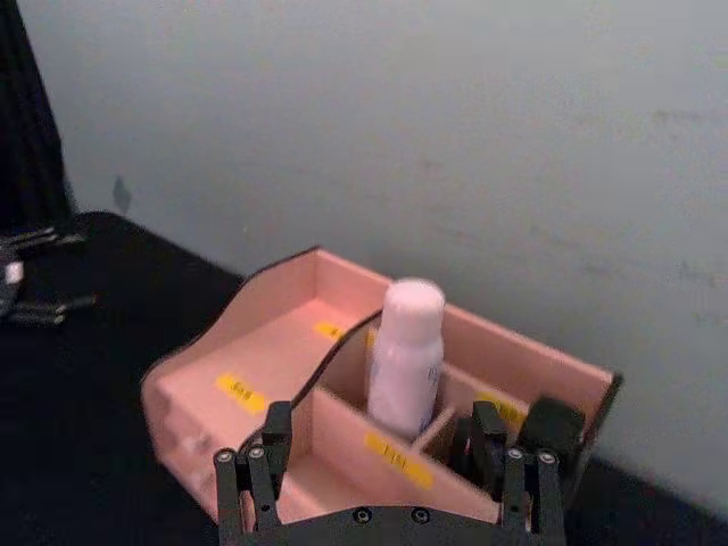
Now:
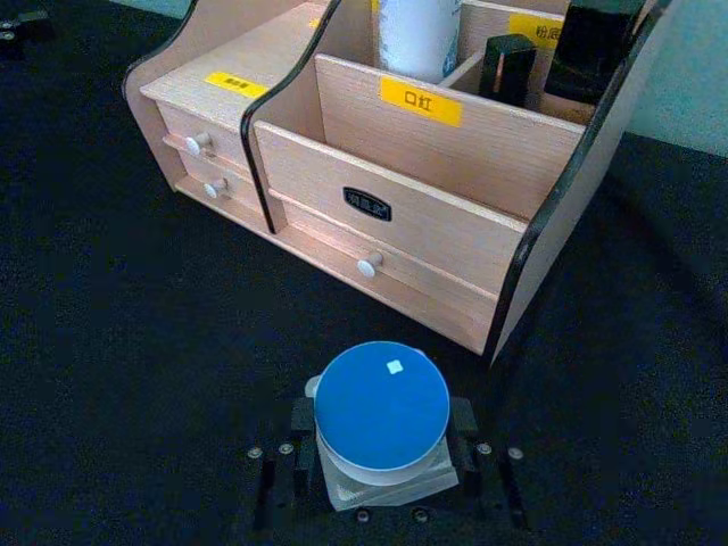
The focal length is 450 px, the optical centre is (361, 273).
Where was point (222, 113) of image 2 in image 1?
[223, 423]
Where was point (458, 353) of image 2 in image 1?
out of view
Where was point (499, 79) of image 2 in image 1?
[467, 456]
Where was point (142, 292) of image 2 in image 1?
out of view
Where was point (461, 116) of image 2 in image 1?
[432, 483]
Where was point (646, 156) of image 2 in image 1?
[607, 487]
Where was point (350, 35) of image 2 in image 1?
[346, 371]
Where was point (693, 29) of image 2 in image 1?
[634, 384]
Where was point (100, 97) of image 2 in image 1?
[117, 336]
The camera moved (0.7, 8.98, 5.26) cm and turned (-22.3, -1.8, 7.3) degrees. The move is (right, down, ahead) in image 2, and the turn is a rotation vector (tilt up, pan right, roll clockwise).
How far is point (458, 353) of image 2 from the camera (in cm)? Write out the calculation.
Match in image 1: out of view, so can't triangulate
Depth ~ 24.9 cm
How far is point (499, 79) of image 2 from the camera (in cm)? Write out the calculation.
Match in image 1: (467, 456)
Lens distortion: small
With the camera's turn undone = (467, 456) rotated by (22.3, 1.8, -7.3) degrees = (485, 258)
Shift in y = 258 - 79 = 179 px
Pixels from centre = 258 - 273 = -15 px
Depth = (focal length * move down - pixels from centre * move ahead) / shift = (450 * 8.98 - (-15) * 5.26) / 179 = (4041 - (-78.9)) / 179 = 4119.9 / 179 = 23.0 cm
